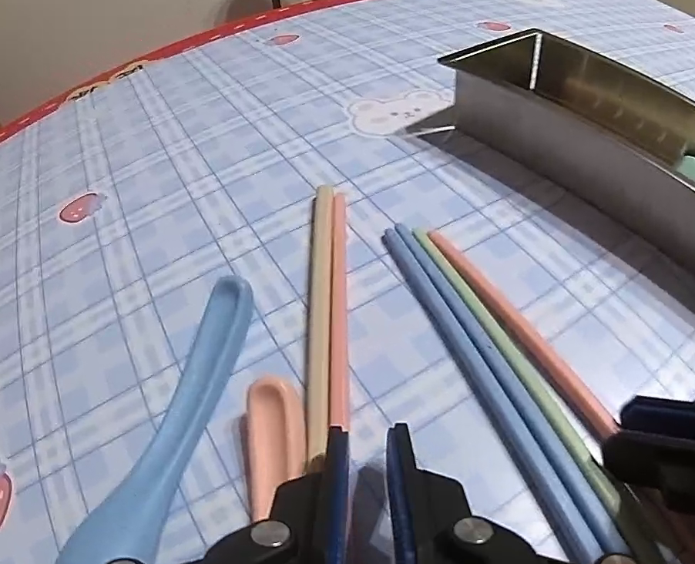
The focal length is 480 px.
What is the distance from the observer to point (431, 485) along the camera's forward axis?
91mm

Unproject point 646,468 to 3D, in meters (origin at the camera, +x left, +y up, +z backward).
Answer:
(-0.083, -0.050, -0.106)

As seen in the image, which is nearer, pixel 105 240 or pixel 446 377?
pixel 446 377

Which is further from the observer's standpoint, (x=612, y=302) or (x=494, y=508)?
(x=612, y=302)

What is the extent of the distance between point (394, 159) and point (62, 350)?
17.6 centimetres

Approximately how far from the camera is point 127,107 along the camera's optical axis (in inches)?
12.29

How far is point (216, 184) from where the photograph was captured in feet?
0.752

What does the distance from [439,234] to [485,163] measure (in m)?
0.060

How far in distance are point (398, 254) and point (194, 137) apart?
0.514 feet

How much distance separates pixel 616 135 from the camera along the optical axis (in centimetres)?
16.7

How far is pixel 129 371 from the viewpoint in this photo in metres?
0.161

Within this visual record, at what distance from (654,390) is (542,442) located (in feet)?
0.165

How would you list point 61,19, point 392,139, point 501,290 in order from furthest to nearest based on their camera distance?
1. point 61,19
2. point 392,139
3. point 501,290

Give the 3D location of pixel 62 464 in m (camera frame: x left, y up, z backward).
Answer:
(0.102, -0.061, -0.137)

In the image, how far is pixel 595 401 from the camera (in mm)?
133

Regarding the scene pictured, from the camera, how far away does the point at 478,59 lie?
0.228 metres

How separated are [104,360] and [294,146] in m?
0.145

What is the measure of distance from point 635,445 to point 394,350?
83 millimetres

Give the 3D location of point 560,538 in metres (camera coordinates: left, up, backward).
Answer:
(-0.060, -0.072, -0.111)

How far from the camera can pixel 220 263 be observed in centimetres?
19.3

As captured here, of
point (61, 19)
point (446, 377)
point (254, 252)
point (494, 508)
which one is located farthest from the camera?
point (61, 19)

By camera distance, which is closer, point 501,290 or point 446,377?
point 446,377

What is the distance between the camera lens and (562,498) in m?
0.115
